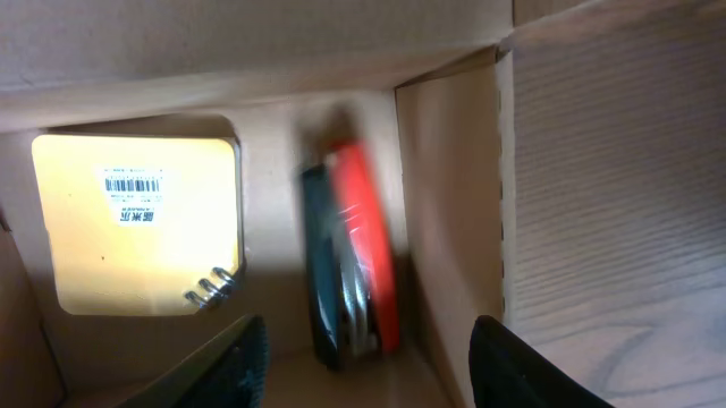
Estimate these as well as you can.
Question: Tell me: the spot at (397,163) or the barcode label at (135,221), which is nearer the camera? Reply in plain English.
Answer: Pretty sure it's the barcode label at (135,221).

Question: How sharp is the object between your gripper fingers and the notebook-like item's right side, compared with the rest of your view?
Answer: It looks blurry, while the pale yellow item with the sticker is in clearer focus.

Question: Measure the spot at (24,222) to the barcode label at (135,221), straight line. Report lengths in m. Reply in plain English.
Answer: It's about 0.056 metres.

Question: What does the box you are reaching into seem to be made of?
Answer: It seems to be made of brown cardboard.

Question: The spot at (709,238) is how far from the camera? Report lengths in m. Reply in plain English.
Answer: That's 0.218 metres.

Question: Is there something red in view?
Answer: Yes, there is.

